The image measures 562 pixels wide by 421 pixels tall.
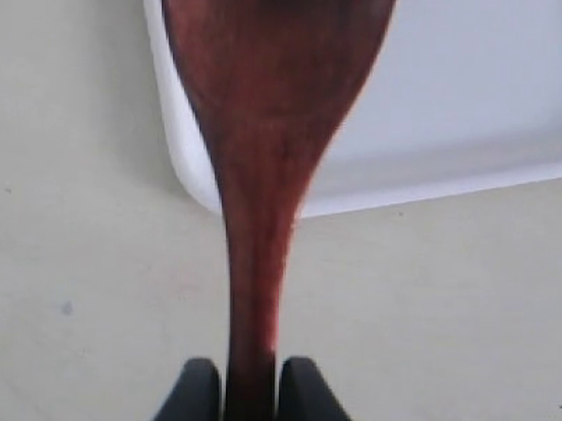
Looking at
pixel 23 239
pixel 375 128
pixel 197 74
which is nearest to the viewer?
pixel 197 74

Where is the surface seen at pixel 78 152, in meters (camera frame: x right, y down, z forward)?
(-0.077, -0.022, 0.261)

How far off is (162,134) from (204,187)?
0.091 ft

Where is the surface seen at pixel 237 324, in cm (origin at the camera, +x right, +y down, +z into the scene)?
(-0.7, 1.7, 10.4)

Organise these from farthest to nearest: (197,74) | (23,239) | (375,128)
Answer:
1. (375,128)
2. (23,239)
3. (197,74)

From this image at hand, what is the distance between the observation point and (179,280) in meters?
0.26

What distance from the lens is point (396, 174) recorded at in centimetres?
27.2

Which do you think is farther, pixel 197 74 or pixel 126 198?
pixel 126 198

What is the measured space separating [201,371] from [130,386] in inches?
6.00

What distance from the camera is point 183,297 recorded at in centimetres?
26.0

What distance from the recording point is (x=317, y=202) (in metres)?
0.26

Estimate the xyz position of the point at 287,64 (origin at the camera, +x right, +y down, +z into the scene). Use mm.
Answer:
(1, -22, 103)

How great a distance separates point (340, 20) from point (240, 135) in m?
0.02

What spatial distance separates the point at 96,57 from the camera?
266 mm

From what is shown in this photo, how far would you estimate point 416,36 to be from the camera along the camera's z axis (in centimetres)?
28.2

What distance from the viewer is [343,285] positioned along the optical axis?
0.27 metres

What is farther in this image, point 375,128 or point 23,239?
point 375,128

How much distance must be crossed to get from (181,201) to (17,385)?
0.299ft

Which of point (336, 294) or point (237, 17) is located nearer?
point (237, 17)

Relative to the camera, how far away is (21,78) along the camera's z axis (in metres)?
0.26

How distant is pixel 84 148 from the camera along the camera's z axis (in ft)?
0.86

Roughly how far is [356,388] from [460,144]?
0.10m

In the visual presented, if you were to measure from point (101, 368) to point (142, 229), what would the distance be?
0.05m
